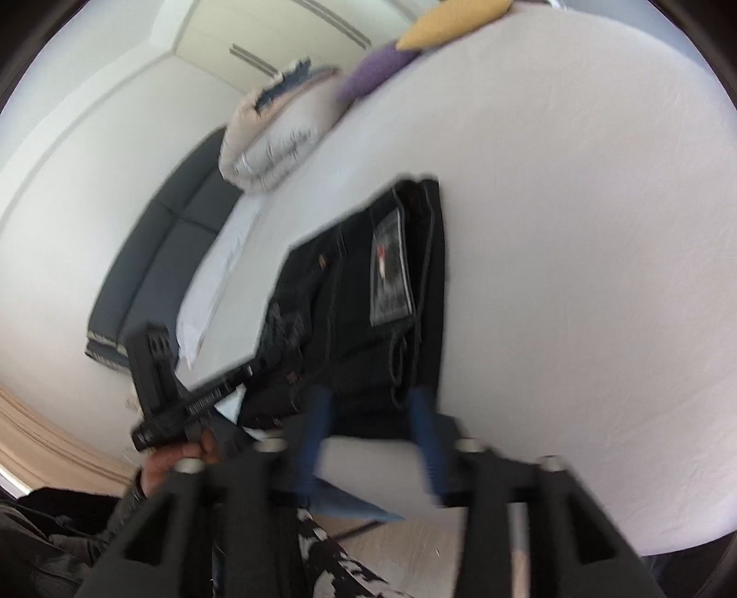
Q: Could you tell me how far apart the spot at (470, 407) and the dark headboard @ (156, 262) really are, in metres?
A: 1.782 metres or so.
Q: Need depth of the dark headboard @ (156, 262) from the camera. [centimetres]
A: Approximately 129.2 centimetres.
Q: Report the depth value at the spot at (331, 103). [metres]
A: 0.941 metres.
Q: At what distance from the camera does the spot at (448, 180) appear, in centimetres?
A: Roughly 25.6 centimetres.
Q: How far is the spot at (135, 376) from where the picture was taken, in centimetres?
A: It's roughly 19.4 centimetres from the lens.
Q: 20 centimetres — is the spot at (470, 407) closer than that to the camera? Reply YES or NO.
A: YES
